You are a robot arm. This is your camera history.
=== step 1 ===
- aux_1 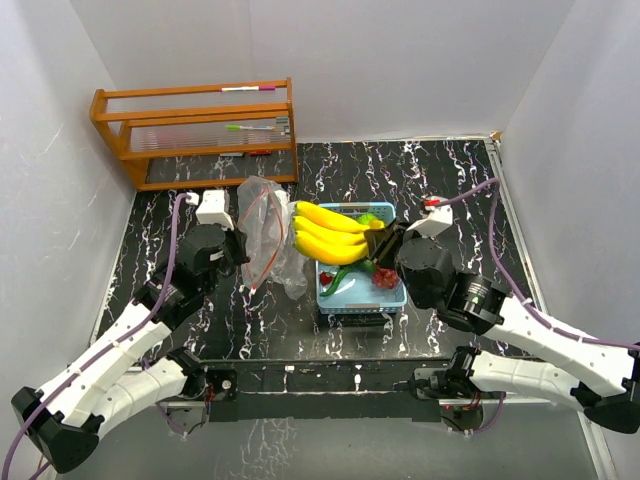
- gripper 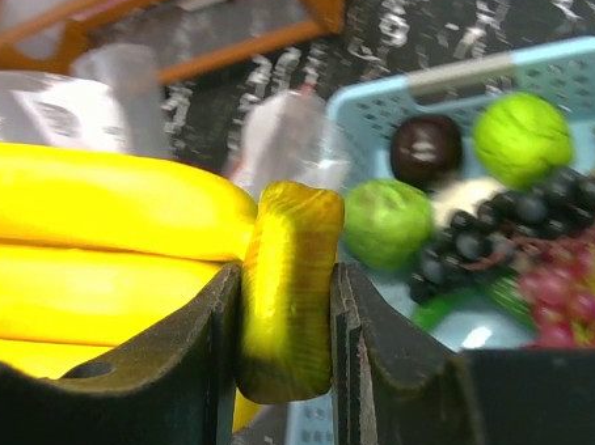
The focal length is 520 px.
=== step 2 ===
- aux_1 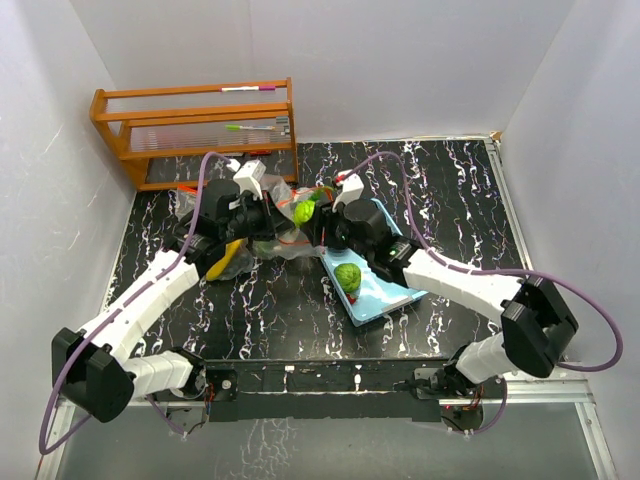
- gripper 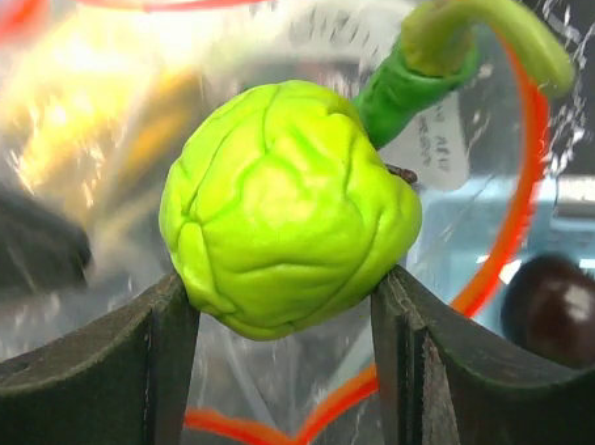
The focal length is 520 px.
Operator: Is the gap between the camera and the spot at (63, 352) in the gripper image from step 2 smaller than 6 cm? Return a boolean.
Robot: False
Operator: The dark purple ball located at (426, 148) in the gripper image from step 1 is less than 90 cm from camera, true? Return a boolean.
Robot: True
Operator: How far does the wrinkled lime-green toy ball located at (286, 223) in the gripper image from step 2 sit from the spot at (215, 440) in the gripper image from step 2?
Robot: 27.5 cm
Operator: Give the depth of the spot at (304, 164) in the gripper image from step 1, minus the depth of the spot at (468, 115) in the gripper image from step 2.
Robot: 5.2 cm
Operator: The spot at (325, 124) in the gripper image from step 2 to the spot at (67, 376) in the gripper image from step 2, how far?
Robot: 7.6 cm
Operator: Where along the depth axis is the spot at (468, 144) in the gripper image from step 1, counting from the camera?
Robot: 42.3 cm
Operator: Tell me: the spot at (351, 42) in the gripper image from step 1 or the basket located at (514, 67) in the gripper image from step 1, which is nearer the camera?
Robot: The basket located at (514, 67) in the gripper image from step 1
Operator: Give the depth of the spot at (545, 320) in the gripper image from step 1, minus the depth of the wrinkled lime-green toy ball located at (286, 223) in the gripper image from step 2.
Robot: 18.3 cm
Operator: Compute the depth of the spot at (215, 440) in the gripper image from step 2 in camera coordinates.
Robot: 34.0 cm
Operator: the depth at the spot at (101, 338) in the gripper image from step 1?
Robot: 17.8 cm
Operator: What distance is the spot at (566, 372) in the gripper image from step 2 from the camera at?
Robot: 6.6 cm
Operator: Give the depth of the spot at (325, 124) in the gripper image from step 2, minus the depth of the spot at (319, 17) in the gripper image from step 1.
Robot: -41.7 cm
